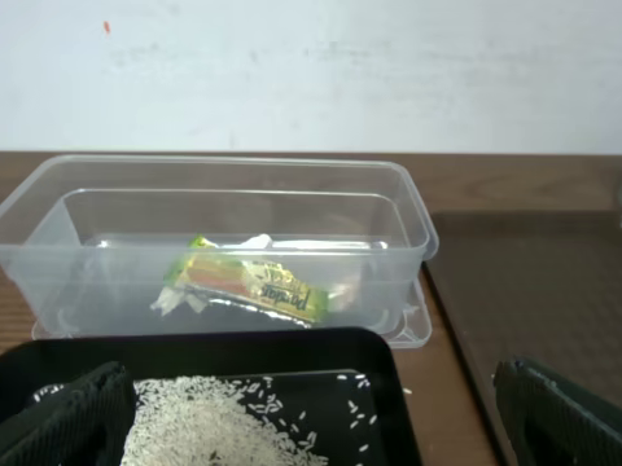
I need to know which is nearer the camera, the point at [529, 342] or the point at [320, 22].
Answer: point at [529, 342]
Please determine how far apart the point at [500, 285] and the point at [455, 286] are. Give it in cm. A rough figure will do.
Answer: 5
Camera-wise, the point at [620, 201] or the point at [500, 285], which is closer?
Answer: point at [500, 285]
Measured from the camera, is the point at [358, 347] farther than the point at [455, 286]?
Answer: no
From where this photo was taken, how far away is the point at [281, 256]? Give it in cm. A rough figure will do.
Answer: 28
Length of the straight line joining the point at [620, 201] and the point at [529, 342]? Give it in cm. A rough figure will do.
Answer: 32
